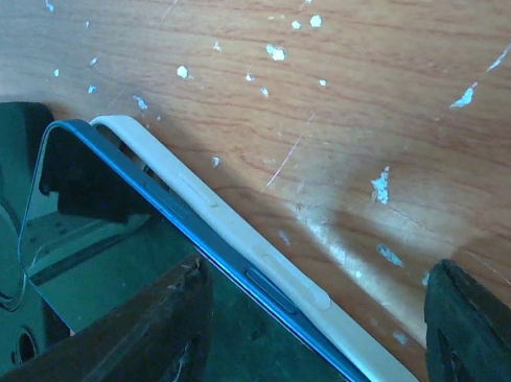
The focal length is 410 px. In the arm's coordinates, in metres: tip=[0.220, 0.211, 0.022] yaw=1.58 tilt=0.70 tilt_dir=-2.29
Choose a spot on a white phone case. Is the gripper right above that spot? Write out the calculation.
White phone case: at (355, 343)
Spot straight below the gripper: (355, 253)
Offset right in the image: about 0.004 m
Offset up in the image: about -0.020 m
Image right, in the arm's axes = (cos(yaw), sin(yaw)) = (cos(1.58), sin(1.58)) = (-0.009, 1.000)
Image up, in the arm's axes = (-sin(yaw), cos(yaw)) = (-1.000, -0.009)
Move = offset right * image right + offset up * image up = 0.004 * (-0.009, 1.000) + (-0.020) * (-1.000, -0.009) = (0.020, 0.004) m
Goal = tip + move = (0.220, 0.211) + (0.020, 0.004) = (0.240, 0.215) m
Distance to move = sqrt(0.020^2 + 0.004^2) = 0.02040 m
Lined up (within 0.02 m)? 0.02040 >= 0.02, so no
